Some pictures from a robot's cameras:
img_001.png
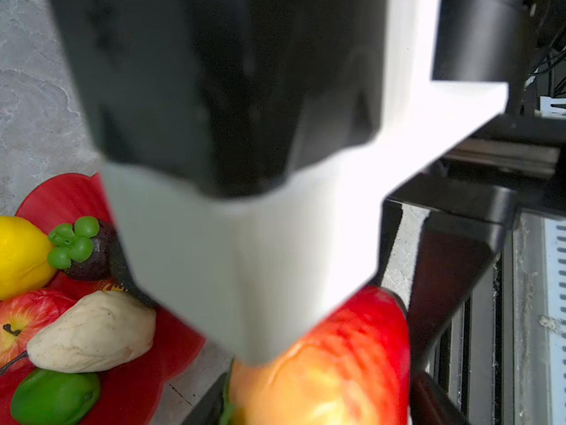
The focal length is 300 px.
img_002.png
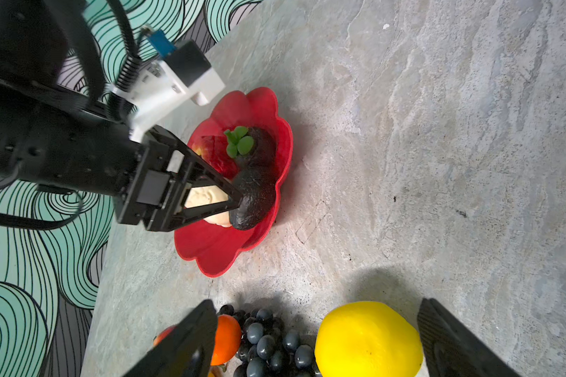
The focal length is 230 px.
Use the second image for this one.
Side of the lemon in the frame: right.
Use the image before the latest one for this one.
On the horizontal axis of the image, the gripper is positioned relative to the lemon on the right.
